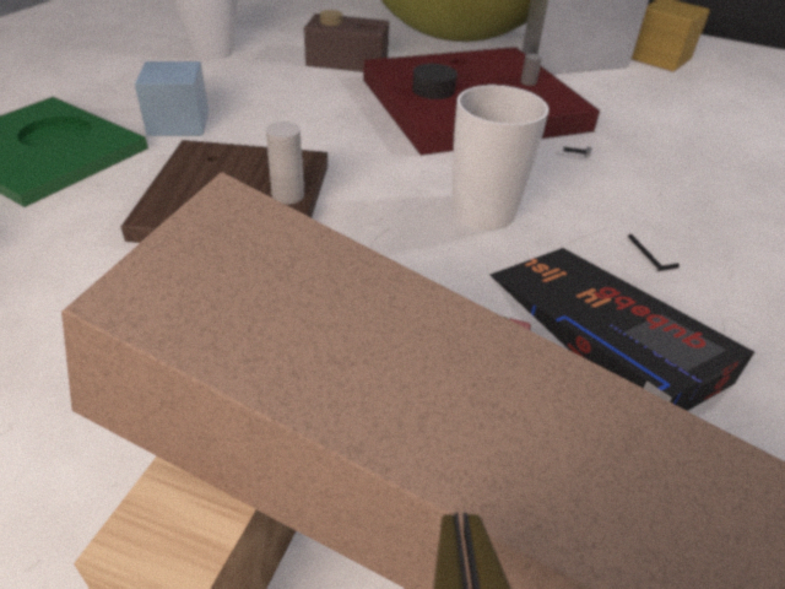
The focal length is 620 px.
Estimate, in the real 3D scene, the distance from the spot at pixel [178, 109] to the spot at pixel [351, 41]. 6.5 inches
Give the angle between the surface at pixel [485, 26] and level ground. 49 deg
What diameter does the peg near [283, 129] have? 0.7 inches
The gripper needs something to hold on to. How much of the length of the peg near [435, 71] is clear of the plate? 0.5 inches
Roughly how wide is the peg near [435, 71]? 1.2 inches
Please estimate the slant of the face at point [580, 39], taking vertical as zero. 0 deg
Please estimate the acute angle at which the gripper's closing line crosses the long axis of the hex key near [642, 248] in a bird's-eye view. 73 deg
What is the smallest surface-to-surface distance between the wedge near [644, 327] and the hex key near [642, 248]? 1.2 inches
